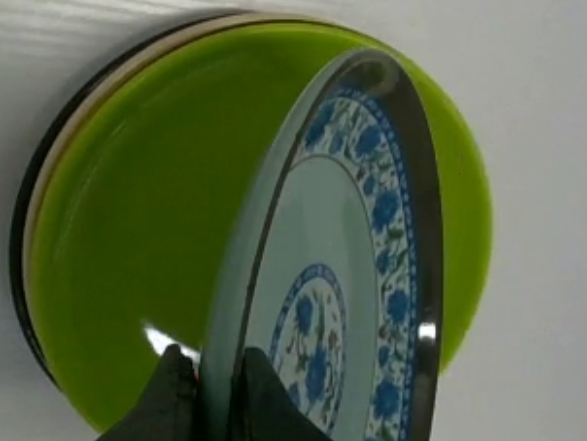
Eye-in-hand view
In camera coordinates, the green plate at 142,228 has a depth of 222mm.
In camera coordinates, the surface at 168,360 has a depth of 133mm.
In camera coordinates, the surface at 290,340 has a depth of 183mm.
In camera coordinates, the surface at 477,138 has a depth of 297mm.
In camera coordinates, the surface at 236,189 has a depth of 234mm.
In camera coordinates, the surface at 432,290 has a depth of 238mm.
